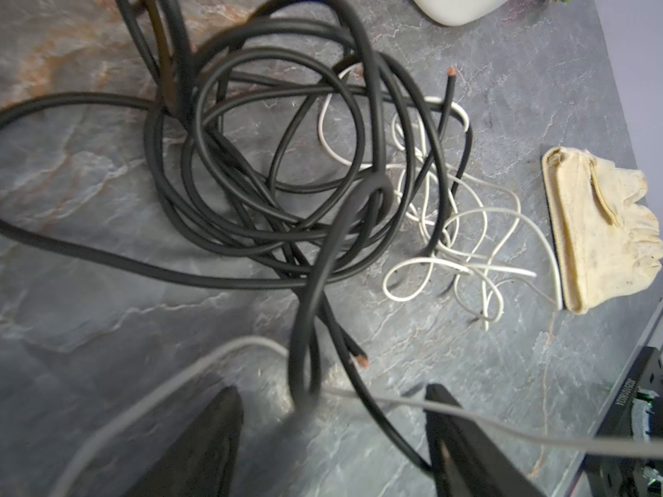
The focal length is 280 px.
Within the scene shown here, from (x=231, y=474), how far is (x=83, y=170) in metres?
0.100

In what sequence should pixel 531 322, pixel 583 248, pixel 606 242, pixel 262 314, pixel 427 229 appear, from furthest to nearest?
pixel 606 242 → pixel 583 248 → pixel 531 322 → pixel 427 229 → pixel 262 314

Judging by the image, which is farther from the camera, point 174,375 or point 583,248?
point 583,248

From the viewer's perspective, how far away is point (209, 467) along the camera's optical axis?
75mm

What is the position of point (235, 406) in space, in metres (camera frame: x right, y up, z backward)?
(-0.031, -0.048, -0.091)

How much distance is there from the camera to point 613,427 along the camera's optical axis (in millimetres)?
246

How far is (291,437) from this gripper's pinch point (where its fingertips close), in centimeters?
2.6

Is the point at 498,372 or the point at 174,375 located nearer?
the point at 174,375

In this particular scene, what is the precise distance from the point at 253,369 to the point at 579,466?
0.273 m

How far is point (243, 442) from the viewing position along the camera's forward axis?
100mm

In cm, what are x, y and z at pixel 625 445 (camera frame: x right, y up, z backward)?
(23.7, -14.9, -23.1)

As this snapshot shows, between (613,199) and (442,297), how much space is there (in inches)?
10.45

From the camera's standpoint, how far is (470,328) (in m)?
0.170

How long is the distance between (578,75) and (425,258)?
340 mm

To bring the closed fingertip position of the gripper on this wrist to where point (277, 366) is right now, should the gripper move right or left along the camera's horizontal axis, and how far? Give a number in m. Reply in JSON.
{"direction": "left", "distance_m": 0.019}

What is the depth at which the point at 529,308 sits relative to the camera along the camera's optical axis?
8.08 inches

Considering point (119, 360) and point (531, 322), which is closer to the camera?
point (119, 360)

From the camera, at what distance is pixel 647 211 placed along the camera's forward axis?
349 millimetres

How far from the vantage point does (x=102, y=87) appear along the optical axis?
0.295 feet

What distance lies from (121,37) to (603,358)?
0.395 metres

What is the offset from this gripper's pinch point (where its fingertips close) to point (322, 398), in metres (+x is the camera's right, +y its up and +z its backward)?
(-0.001, -0.009, -0.022)

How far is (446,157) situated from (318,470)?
0.556 ft

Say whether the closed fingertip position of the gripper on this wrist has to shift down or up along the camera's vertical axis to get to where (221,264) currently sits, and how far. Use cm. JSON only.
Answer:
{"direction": "up", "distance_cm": 4.4}

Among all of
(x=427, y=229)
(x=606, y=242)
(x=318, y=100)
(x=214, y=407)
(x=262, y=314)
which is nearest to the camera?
(x=214, y=407)

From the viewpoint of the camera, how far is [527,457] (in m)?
0.184

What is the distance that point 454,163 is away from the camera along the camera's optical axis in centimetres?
18.0

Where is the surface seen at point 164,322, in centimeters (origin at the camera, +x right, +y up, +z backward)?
(-5.5, -2.3, -9.2)
